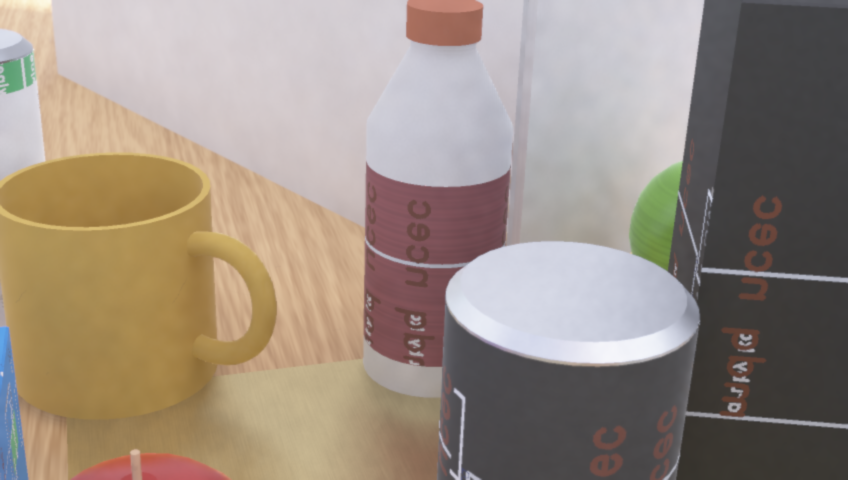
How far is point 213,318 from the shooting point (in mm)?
483

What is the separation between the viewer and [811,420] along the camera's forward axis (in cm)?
37.1

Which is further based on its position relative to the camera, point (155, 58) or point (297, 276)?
point (155, 58)

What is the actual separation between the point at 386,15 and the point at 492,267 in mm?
279

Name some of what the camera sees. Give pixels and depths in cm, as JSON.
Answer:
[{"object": "bottle", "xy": [430, 191], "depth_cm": 44.2}]

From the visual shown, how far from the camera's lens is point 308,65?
0.651 metres

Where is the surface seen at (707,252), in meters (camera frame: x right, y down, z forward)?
(0.088, 0.004, 0.350)

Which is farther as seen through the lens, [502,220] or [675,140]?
[675,140]

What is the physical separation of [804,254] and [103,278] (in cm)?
25.4

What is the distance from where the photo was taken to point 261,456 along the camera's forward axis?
43.6 cm

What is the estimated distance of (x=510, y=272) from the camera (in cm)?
33.9

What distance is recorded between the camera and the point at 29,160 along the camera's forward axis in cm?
49.1

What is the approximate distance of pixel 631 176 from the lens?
60.6cm

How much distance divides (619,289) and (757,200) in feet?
0.172

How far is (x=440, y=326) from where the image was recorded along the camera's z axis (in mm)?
466

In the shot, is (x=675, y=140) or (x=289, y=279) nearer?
(x=289, y=279)

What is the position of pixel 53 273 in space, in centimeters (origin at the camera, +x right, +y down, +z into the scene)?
(-14.1, 1.3, 43.0)

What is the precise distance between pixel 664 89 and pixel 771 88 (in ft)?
0.906
